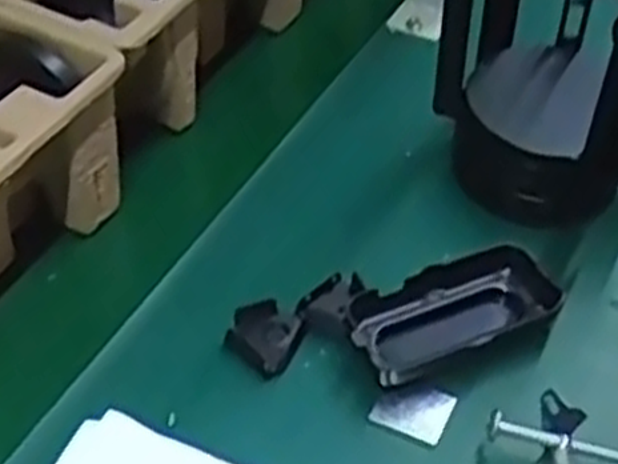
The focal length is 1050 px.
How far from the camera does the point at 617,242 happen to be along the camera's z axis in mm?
626

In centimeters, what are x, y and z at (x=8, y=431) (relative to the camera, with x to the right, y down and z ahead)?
(-16.1, 10.7, 57.4)

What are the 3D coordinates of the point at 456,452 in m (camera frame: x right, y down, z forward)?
(0.071, 0.107, 0.510)

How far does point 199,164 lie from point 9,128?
0.701 ft

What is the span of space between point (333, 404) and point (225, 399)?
0.177 feet

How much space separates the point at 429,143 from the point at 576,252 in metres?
0.111

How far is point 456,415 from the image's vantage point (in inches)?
20.50

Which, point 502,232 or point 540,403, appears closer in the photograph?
point 540,403

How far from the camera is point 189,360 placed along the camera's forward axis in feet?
1.765

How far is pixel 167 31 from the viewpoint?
0.621 m

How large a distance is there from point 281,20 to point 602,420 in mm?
385

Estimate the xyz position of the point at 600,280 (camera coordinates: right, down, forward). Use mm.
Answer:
(168, 28, 602)

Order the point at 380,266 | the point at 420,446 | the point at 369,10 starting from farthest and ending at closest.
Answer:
1. the point at 369,10
2. the point at 380,266
3. the point at 420,446

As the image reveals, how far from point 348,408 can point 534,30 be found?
271 mm

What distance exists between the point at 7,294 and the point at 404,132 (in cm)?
25.0

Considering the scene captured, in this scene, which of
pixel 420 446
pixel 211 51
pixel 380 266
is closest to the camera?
pixel 420 446

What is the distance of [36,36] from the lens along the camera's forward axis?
57.8cm

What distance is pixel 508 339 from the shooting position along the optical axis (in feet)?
1.815

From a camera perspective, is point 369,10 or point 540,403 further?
point 369,10

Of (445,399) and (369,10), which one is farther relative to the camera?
(369,10)

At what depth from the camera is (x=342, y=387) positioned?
537 mm

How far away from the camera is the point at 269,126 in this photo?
802 millimetres

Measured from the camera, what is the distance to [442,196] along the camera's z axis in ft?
2.068
